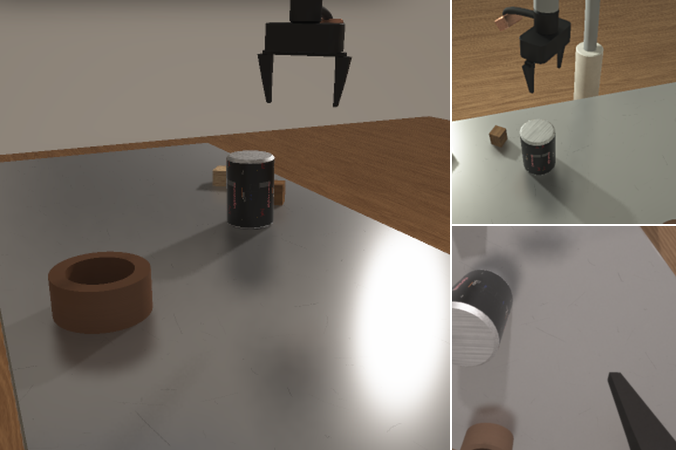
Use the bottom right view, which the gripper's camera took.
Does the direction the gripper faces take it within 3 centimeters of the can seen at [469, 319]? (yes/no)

no

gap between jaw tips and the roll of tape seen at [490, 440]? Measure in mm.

I'd put it at 360 millimeters.

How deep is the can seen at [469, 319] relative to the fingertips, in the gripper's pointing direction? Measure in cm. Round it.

I'd say 8 centimeters.

